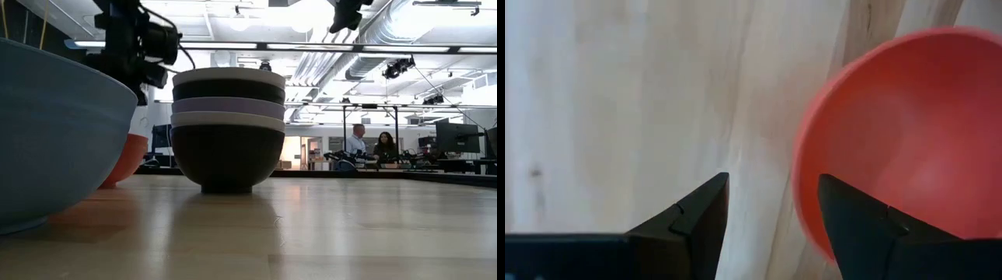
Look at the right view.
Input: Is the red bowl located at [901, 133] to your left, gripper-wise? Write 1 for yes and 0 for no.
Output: 0
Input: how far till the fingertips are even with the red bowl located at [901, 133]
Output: 9.7 cm
